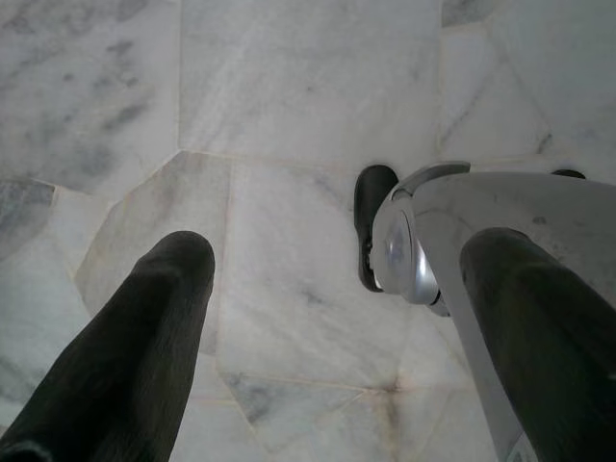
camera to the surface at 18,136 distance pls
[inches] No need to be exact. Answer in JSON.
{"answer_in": 23}

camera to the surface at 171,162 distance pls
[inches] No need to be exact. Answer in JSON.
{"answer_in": 23}

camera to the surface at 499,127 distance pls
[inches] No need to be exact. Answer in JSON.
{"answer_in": 22}

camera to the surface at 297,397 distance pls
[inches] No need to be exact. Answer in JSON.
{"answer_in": 25}

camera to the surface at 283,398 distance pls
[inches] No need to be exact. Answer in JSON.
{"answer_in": 25}

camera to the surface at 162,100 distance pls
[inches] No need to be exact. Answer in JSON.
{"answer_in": 22}

